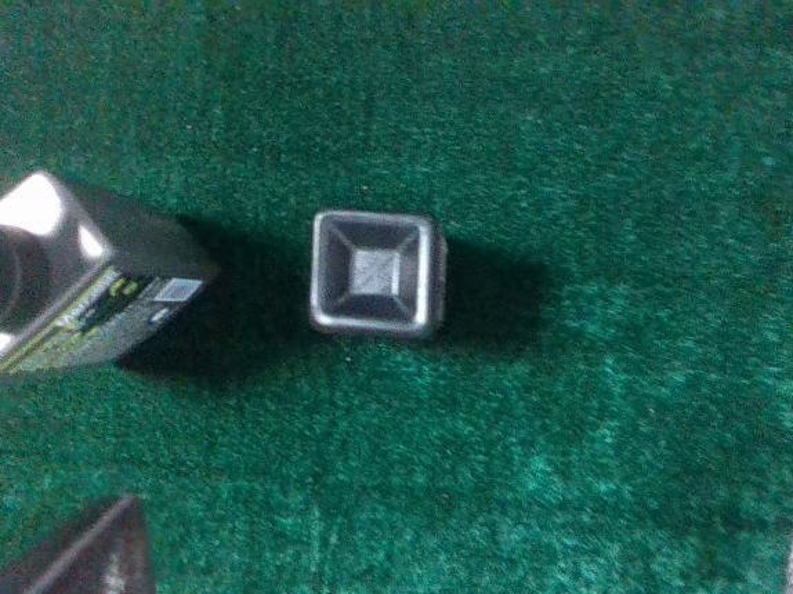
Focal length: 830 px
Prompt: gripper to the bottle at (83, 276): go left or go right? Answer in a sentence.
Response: Measured against the claw, the bottle at (83, 276) lies left.

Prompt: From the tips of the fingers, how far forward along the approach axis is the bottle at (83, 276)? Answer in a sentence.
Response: The bottle at (83, 276) lies ahead of the gripper tips, along the gripper axis, by 137 mm.

